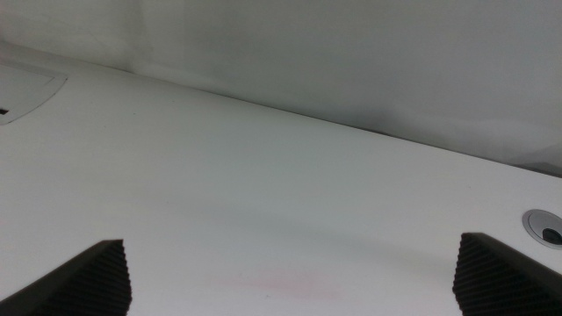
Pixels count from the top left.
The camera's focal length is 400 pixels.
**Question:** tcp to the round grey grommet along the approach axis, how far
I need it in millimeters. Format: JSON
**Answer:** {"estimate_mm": 299}

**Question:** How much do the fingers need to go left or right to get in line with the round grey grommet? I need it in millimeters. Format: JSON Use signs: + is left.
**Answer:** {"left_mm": -286}

